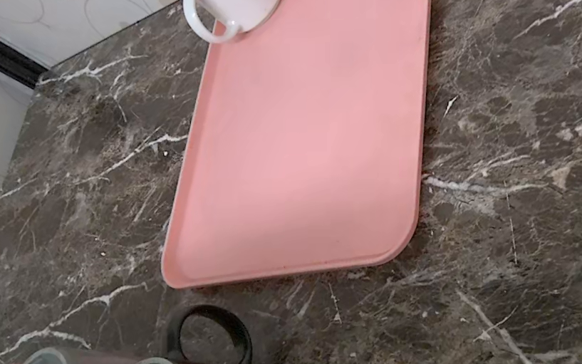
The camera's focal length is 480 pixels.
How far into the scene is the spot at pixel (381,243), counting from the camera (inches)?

Roughly 13.7 inches.

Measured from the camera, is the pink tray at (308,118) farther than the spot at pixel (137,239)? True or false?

false

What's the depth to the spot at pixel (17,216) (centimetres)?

It's about 77.3 centimetres away.

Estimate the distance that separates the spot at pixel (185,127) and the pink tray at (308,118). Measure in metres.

Straight line: 0.182 metres.

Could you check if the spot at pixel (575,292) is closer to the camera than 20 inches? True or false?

true

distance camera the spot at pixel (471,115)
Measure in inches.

Its depth is about 13.5 inches.

